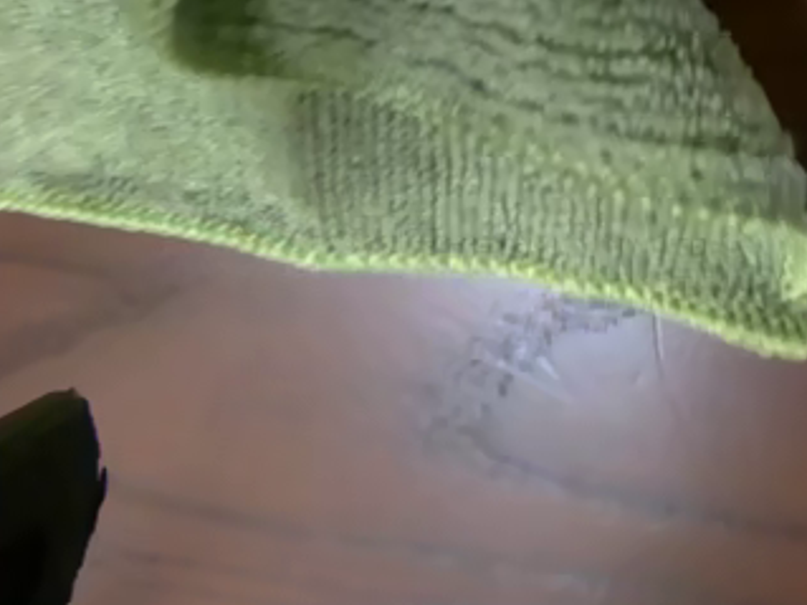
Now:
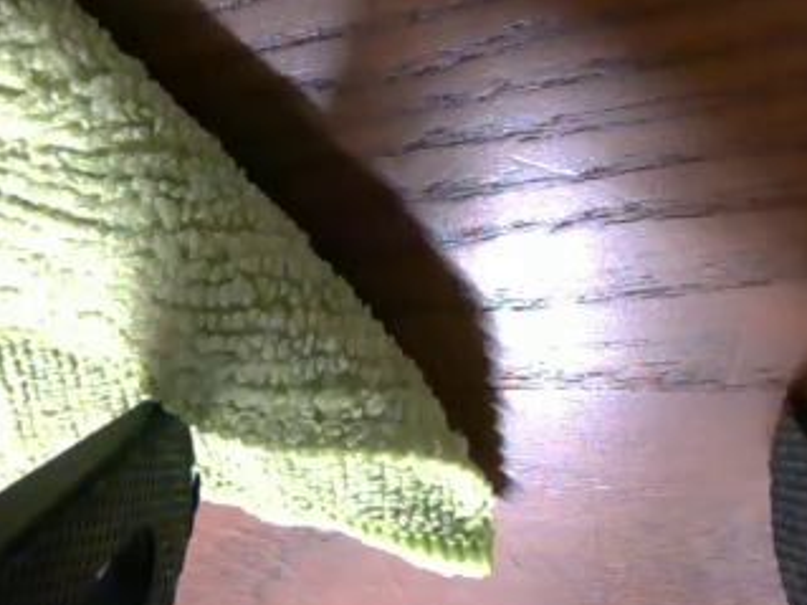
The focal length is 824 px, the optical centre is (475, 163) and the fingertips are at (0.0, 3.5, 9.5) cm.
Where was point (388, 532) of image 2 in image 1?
[703, 310]
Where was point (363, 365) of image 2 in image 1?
[745, 128]
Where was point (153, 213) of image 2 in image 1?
out of view
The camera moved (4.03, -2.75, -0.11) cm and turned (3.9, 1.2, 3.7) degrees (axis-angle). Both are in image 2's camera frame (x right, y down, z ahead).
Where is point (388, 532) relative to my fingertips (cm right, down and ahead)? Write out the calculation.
In image 1: (703, 310)
Lens distortion: small
With the camera's turn undone = (703, 310) rotated by (-3.9, -1.2, -3.7) degrees = (698, 353)
Shift in x = 698 − 388 = 310 px
Pixels from centre = 698 − 475 = 223 px
Depth = (focal length × move right − pixels from centre × move ahead) ÷ shift = (824 × 4.03 − 223 × (-0.11)) ÷ 310 = (3320.72 − (-24.53)) ÷ 310 = 3345.25 ÷ 310 = 10.8 cm
Right of the camera = (x − centre x) × depth ÷ focal length = (388 − 475) × 10.8 ÷ 824 = -1.1 cm
Down from the camera = (y − centre y) × depth ÷ focal length = (532 − 163) × 10.8 ÷ 824 = 4.8 cm
From the fingertips = (right, down, depth) − fingertips = (-1.1, 4.8, 10.8) − (0.0, 3.5, 9.5) = (-1.1, 1.3, 1.3) cm
Would closing now pinch that exact spot? no
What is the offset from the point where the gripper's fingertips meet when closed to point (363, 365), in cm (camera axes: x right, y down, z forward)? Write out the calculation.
In image 1: (745, 128)
Lens distortion: small
With the camera's turn undone = (745, 128) rotated by (-3.9, -1.2, -3.7) degrees = (725, 167)
Shift in x = 725 − 363 = 362 px
Pixels from centre = 725 − 475 = 250 px
Depth = (focal length × move right − pixels from centre × move ahead) ÷ shift = (824 × 4.03 − 250 × (-0.11)) ÷ 362 = (3320.72 − (-27.5)) ÷ 362 = 3348.22 ÷ 362 = 9.2 cm
Right of the camera = (x − centre x) × depth ÷ focal length = (363 − 475) × 9.2 ÷ 824 = -1.3 cm
Down from the camera = (y − centre y) × depth ÷ focal length = (365 − 163) × 9.2 ÷ 824 = 2.3 cm
From the fingertips = (right, down, depth) − fingertips = (-1.3, 2.3, 9.2) − (0.0, 3.5, 9.5) = (-1.3, -1.2, -0.3) cm
Would closing now pinch that exact spot? maybe
